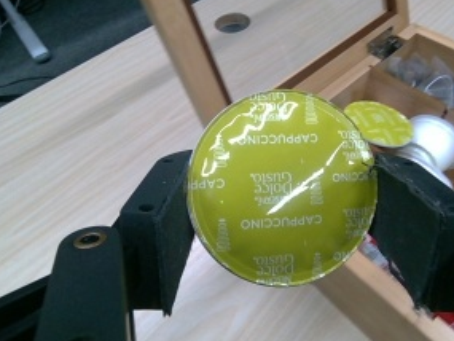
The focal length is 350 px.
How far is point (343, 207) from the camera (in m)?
0.085
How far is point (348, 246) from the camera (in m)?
0.085
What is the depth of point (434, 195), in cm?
7.4
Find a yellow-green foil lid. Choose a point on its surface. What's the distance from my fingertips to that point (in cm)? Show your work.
Where the fingertips would meet: pixel (284, 184), depth ≈ 11.4 cm
Yellow-green foil lid: pixel (281, 193), depth ≈ 8.2 cm
Forward = object depth - fingertip depth = 8.2 - 11.4 = -3.2 cm
Right of the fingertips ≈ -0.3 cm
Down from the fingertips ≈ 0.0 cm
Straight-line distance = sqrt(forward^2 + right^2 + down^2) = sqrt((-3.2)^2 + (-0.3)^2 + 0.0^2) = 3.2 cm
